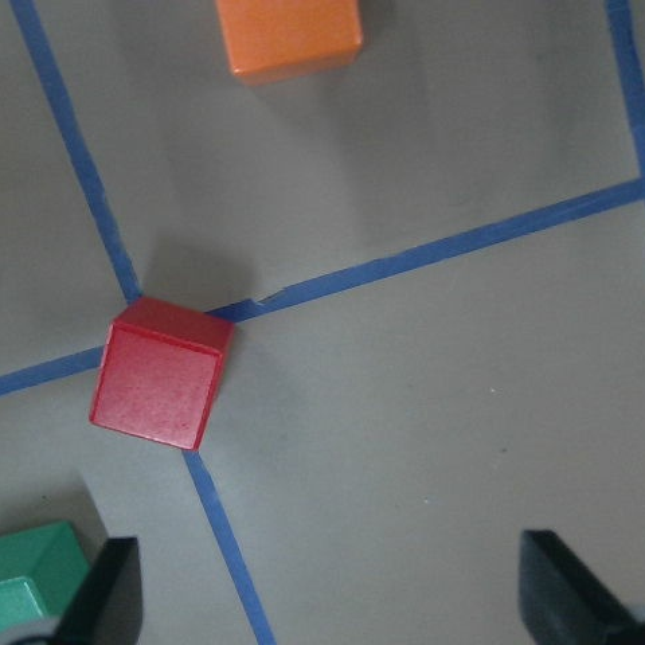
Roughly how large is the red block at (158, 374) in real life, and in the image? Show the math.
Physical span ≈ 6.3 cm
Edges: (142, 437), (177, 306)
Span in the image = √((177 - 142)² + (437 - 306)²) = 136 px
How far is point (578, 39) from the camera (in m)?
0.266
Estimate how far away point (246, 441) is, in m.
0.321
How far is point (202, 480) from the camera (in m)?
0.327
